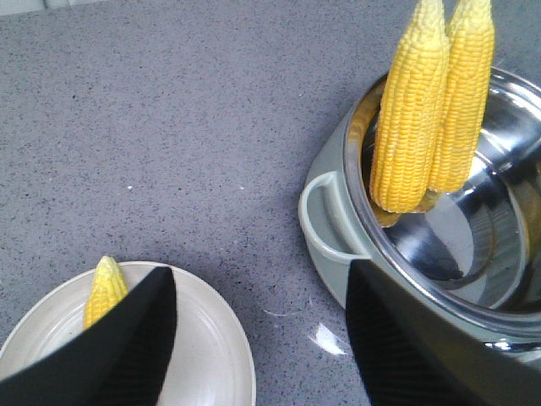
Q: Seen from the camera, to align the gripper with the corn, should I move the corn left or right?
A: left
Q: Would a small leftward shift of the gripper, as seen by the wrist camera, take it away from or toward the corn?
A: away from
